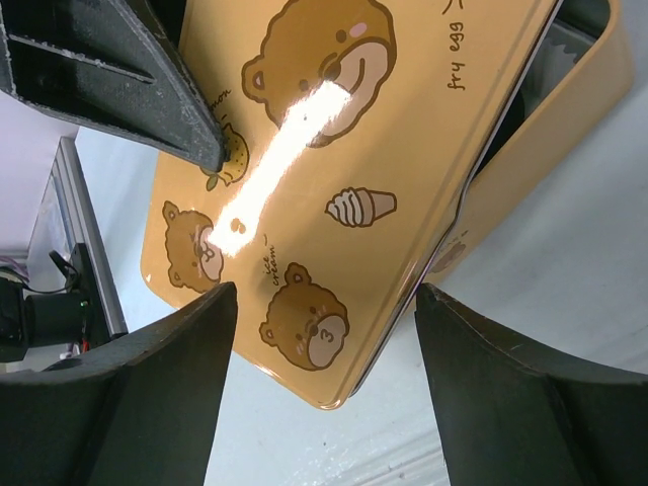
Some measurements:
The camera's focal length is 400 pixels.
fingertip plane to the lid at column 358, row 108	2.6 cm.
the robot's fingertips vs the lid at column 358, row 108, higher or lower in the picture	Lower.
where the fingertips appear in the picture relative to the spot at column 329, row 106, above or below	Below.
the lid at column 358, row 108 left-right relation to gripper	Right.
